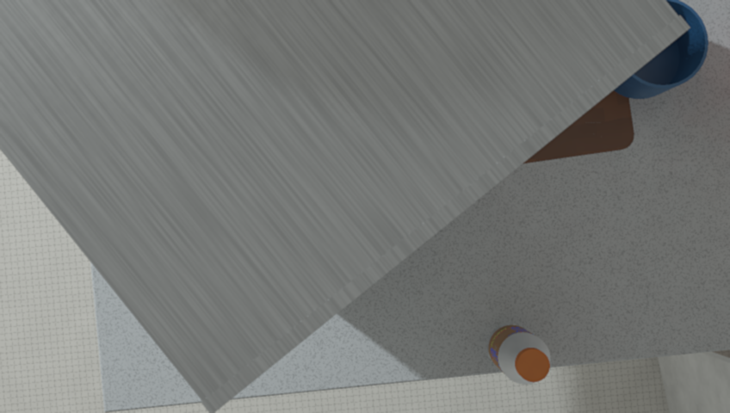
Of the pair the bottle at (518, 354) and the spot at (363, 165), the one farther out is the bottle at (518, 354).
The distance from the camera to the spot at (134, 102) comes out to 13.9in.
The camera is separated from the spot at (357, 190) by 13.9in.
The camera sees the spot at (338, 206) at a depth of 13.8in.
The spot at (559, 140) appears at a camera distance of 39.7in.
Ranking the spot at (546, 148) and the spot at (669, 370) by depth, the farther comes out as the spot at (669, 370).
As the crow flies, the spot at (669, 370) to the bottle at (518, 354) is 42.5in.
